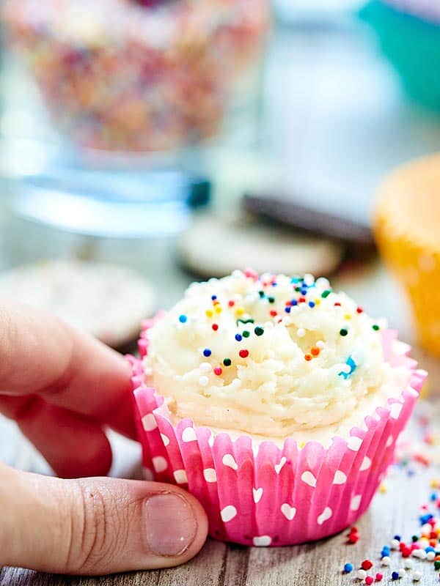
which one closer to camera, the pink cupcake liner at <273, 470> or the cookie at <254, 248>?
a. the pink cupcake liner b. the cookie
a.
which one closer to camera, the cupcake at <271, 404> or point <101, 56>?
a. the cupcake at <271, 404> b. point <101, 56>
a.
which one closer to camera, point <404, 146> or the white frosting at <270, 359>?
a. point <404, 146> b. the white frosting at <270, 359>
b.
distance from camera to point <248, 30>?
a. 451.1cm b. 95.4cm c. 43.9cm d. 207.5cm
c.
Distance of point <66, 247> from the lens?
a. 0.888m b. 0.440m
b.
